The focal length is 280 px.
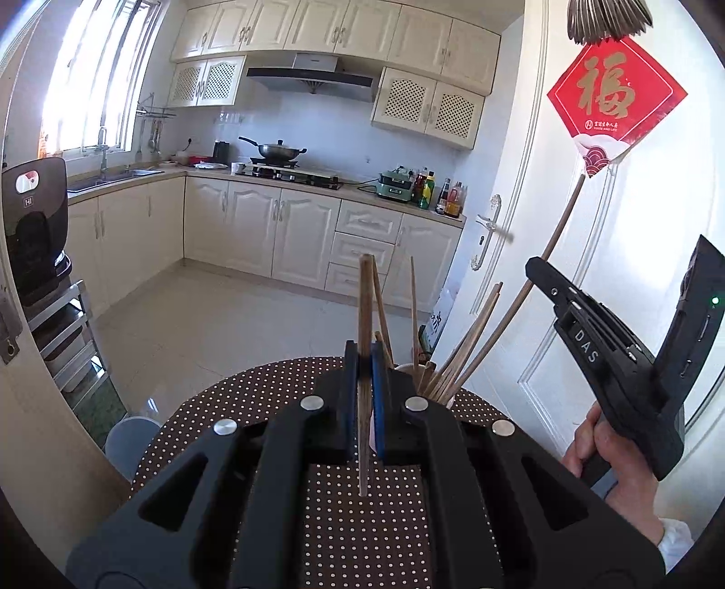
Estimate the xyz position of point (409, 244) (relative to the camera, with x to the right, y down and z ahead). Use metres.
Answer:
(0.296, -0.237, 1.815)

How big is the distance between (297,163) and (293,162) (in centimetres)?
7.3

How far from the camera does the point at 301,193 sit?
1.704m

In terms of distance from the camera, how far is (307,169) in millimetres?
2099

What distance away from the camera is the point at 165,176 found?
1409 millimetres

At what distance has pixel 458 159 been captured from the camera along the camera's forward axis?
2.001 meters

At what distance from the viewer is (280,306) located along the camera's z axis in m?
1.780

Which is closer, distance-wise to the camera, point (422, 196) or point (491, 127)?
point (491, 127)

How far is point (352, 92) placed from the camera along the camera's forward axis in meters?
1.681

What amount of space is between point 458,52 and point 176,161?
244.2 centimetres

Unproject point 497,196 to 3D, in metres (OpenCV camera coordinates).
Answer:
(0.398, -0.252, 0.747)

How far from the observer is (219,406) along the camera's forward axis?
1.033ft

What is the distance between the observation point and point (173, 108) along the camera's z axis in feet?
5.523

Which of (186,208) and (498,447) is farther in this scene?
(186,208)

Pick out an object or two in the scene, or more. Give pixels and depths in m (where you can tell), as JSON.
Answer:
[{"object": "dotted tablecloth", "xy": [363, 512], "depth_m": 0.230}, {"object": "red paper sign", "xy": [612, 100]}, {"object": "white door", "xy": [589, 204], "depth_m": 0.410}]

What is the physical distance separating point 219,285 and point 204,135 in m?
1.409

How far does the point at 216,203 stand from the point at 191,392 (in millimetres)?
1301

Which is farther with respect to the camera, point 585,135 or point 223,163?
point 223,163
